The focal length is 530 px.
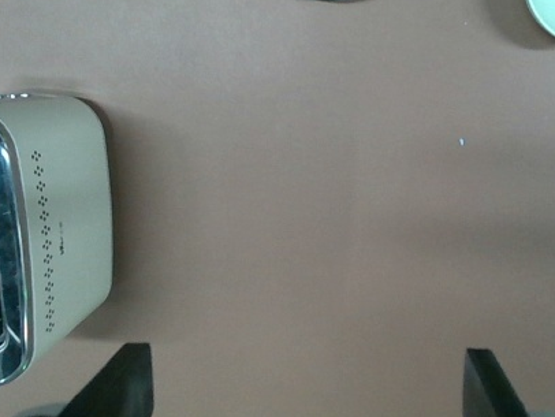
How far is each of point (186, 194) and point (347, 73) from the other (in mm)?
227

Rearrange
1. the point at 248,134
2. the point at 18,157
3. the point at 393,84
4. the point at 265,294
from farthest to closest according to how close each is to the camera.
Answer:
the point at 265,294
the point at 248,134
the point at 393,84
the point at 18,157

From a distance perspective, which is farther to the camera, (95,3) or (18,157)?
(95,3)

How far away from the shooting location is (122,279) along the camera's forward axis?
25.76 inches

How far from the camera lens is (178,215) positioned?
2.051 feet

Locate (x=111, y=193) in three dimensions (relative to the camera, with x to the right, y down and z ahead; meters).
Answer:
(-0.187, -0.018, 0.630)

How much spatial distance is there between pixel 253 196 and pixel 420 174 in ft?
0.618

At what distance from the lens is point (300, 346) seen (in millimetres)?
643

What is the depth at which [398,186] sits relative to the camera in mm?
580

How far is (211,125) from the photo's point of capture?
59.4 centimetres

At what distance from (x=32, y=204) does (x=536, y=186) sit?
1.640ft

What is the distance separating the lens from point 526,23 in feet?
1.701

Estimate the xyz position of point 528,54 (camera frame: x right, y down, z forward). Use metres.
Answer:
(0.265, -0.164, 0.525)

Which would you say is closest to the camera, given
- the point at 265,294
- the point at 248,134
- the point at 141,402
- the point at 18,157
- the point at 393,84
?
the point at 141,402

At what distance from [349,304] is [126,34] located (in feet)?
1.280

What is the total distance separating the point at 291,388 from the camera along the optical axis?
0.658 meters

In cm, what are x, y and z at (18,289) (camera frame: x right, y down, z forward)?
(-21.8, 6.7, 48.1)

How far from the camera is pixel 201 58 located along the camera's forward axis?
22.76 inches

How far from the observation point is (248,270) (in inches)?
24.76

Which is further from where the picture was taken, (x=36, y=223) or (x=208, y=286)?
(x=208, y=286)

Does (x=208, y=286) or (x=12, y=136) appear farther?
(x=208, y=286)

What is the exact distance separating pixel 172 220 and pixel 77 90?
0.178m

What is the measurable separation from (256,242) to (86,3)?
318 millimetres
